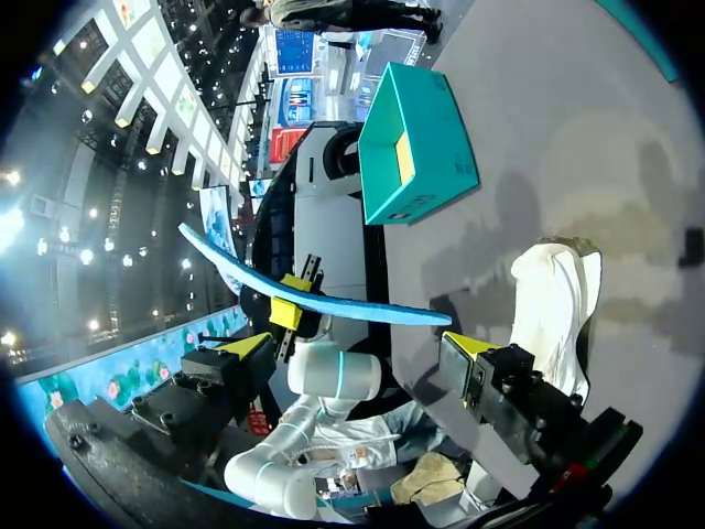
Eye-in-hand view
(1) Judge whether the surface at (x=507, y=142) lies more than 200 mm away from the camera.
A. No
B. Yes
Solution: B.
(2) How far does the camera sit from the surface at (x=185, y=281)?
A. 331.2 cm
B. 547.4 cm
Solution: B.
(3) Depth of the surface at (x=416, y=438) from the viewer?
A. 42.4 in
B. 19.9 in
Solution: A.
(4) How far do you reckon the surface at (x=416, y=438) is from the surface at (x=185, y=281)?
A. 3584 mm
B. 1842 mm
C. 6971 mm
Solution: C.
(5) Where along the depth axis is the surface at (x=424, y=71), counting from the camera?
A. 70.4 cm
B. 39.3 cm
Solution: B.
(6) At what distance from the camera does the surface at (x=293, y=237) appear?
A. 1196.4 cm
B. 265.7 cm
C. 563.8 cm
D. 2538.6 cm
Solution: B.
